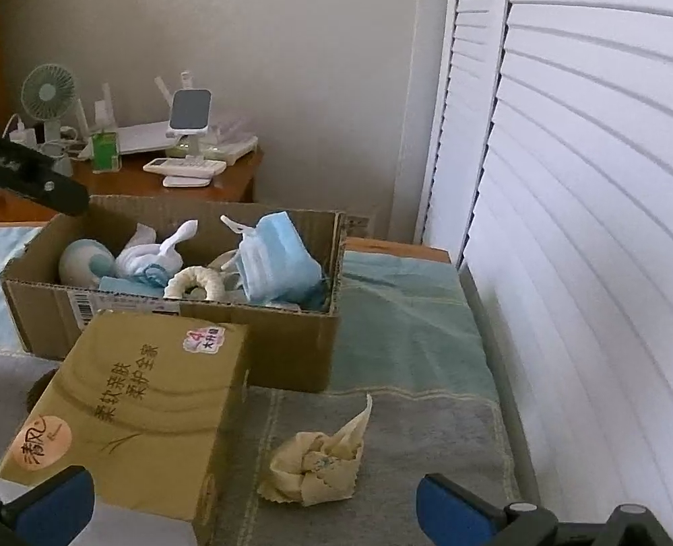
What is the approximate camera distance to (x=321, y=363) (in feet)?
0.990

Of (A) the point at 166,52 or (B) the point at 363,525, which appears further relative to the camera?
(A) the point at 166,52

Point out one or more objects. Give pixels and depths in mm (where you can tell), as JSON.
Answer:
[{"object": "crumpled cream cloth", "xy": [318, 456], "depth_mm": 238}, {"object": "cardboard box", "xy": [287, 341], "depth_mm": 291}, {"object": "white knotted cloth", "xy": [145, 257], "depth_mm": 348}, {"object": "gold tissue pack", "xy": [139, 422], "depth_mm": 203}, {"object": "round blue-and-white plush", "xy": [81, 260], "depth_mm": 343}, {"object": "fluffy white ring", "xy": [193, 284]}]

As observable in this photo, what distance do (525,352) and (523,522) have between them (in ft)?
0.932

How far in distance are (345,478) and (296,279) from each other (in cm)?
12.9

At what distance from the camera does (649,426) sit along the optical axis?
184 mm

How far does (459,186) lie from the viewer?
72.8cm

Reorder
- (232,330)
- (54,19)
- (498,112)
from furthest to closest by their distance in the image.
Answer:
(54,19) > (498,112) > (232,330)

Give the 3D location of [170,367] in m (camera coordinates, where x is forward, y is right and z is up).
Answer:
(0.237, -0.082, -0.046)

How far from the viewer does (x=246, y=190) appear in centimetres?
87.9

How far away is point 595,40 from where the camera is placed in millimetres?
258

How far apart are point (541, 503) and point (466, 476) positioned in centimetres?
5.8

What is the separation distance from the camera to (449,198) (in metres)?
0.802

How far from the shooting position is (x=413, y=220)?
105.5 centimetres

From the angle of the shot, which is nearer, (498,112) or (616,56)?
(616,56)

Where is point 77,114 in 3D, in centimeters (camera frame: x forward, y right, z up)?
(87.2, -49.6, 33.8)

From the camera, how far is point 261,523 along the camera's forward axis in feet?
0.745

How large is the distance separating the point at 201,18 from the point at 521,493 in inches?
37.36
